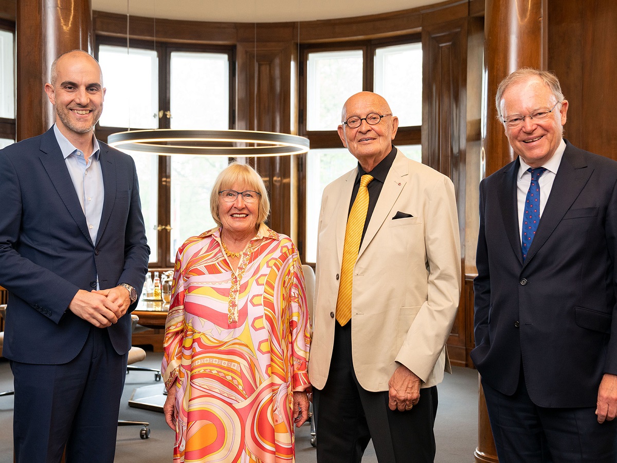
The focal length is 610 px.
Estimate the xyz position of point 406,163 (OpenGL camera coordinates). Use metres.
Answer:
(0.38, 0.26, -2.39)

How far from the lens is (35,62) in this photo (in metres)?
2.92

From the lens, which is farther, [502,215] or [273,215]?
[273,215]

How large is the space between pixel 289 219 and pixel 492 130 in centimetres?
475

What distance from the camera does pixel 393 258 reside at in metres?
2.26

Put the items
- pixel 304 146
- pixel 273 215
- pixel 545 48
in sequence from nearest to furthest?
pixel 545 48, pixel 304 146, pixel 273 215

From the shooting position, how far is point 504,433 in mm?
2154

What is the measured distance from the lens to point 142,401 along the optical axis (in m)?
5.27

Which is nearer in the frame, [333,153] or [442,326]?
[442,326]

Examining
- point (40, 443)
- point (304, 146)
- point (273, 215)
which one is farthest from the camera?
point (273, 215)

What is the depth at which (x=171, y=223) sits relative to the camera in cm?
811

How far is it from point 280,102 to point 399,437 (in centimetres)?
617

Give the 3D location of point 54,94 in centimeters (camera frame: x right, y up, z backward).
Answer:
(-93, 50, -223)

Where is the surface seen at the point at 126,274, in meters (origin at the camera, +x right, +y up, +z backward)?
(-0.68, -0.16, -2.27)

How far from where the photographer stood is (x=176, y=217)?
26.8 feet

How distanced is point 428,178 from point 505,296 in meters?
0.52

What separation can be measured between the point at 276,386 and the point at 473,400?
3.73m

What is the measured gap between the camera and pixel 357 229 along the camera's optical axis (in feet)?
7.77

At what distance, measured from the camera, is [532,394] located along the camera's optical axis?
203 cm

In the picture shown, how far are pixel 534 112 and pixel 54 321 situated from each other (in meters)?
1.78

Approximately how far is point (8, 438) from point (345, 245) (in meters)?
3.40

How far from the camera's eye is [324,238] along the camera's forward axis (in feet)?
8.13

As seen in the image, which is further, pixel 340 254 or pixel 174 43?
pixel 174 43
